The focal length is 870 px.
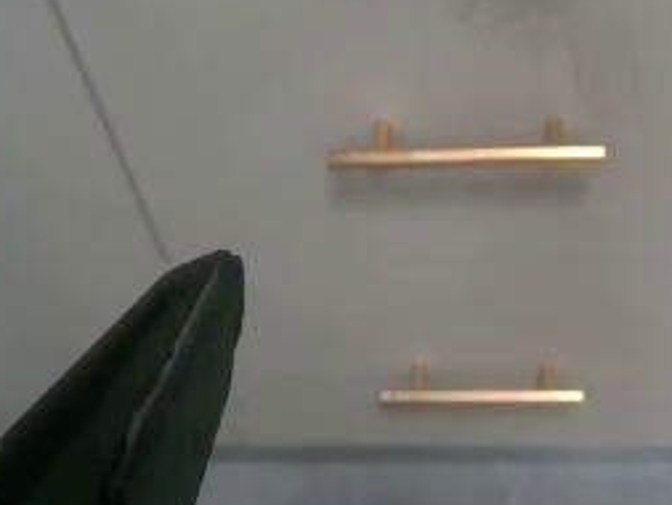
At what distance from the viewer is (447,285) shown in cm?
66.7

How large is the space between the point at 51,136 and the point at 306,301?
0.22 m

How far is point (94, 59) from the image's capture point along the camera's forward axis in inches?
21.20

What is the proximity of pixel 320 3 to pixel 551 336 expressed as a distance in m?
0.35

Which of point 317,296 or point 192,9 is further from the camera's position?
point 317,296

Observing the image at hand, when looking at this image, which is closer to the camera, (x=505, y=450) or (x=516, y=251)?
(x=516, y=251)

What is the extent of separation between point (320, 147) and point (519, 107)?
0.13 metres

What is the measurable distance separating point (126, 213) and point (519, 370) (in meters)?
0.34

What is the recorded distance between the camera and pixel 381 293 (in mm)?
682

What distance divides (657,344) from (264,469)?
413mm

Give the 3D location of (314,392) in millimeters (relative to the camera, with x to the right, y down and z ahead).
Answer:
(-16, 127, 798)

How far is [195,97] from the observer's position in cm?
55.2

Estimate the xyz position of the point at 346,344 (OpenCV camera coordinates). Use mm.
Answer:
(12, 77, 737)

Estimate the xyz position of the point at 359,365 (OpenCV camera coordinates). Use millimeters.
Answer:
(23, 98, 759)

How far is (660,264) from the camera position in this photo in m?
0.63

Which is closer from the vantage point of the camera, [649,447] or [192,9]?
[192,9]

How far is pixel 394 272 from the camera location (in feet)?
2.17

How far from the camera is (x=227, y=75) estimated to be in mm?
537

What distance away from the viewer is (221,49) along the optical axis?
1.721 feet

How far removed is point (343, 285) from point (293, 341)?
0.290ft

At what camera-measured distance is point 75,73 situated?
21.43 inches
